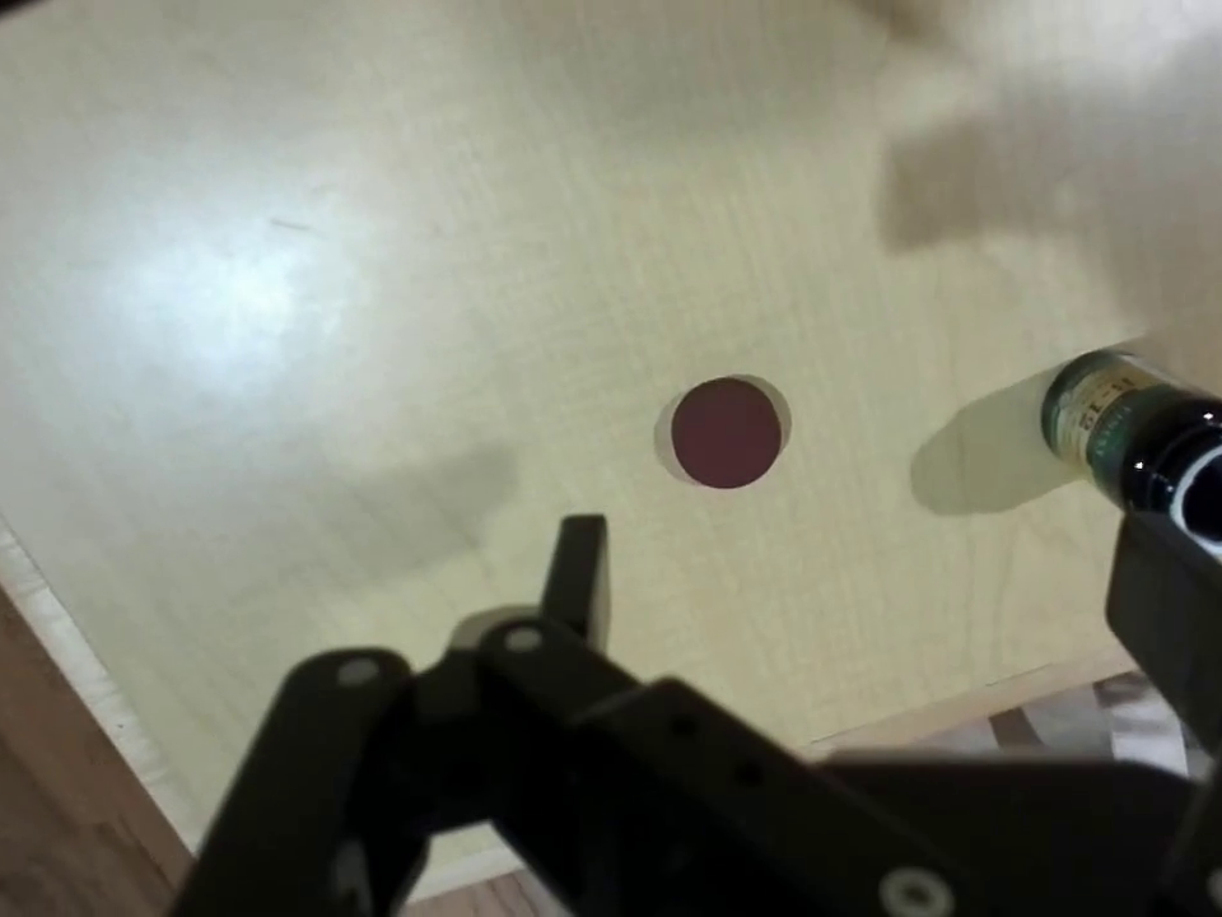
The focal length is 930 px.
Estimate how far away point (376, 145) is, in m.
0.31
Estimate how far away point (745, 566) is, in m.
0.37
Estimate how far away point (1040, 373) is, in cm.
34.9
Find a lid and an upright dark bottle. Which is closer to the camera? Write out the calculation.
Lid: pixel (727, 433), depth ≈ 34.6 cm
Upright dark bottle: pixel (1124, 419), depth ≈ 30.1 cm
Depths: 30.1 < 34.6
Closer to the camera: upright dark bottle
